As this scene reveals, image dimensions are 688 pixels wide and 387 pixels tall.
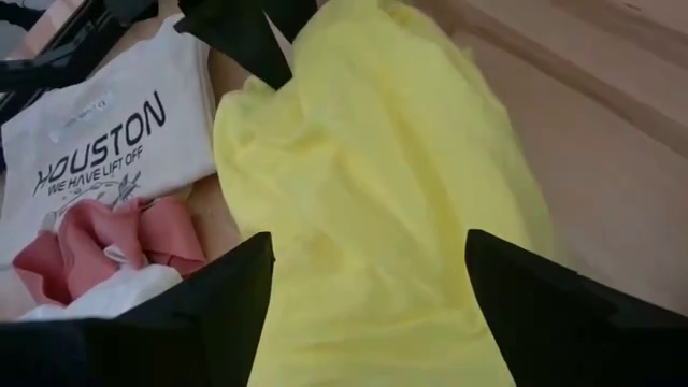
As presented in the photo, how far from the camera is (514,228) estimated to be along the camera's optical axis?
6.55 inches

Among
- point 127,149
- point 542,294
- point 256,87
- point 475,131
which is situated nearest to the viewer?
point 542,294

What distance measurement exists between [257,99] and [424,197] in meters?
0.126

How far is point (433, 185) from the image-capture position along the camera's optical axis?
18.0 cm

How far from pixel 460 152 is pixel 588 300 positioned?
11.8 cm

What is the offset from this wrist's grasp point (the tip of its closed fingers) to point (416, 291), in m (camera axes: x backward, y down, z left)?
(-0.073, 0.034, -0.028)

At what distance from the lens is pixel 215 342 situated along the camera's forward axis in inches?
2.54

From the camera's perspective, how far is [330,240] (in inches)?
7.54

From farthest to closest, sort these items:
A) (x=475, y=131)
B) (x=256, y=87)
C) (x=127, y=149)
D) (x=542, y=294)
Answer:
(x=127, y=149), (x=256, y=87), (x=475, y=131), (x=542, y=294)

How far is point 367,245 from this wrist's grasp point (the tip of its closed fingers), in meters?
0.077

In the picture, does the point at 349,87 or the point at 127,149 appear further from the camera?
the point at 127,149

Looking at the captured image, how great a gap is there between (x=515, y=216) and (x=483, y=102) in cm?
5.9

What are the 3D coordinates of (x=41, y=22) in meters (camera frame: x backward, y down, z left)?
(-0.489, -0.240, 0.427)

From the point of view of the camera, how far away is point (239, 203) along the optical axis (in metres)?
0.223

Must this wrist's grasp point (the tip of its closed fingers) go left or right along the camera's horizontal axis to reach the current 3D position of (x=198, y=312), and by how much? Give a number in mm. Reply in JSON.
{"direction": "left", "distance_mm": 35}

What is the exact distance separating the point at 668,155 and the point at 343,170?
0.173 m

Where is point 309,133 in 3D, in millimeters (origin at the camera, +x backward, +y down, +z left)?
(-202, -34, 19)

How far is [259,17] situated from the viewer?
8.08 inches

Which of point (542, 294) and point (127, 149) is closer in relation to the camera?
point (542, 294)

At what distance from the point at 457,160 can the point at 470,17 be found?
0.133m

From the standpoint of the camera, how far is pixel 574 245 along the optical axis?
188 millimetres

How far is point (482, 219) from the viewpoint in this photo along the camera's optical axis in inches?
6.69

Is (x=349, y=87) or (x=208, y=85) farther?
(x=208, y=85)

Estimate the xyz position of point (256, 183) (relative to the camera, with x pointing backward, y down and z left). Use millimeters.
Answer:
(-218, -5, 54)

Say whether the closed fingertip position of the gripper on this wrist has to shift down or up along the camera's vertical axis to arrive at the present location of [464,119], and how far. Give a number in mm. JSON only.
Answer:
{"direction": "up", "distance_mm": 55}

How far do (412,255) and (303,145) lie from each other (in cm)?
8.8

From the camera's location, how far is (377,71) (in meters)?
0.195
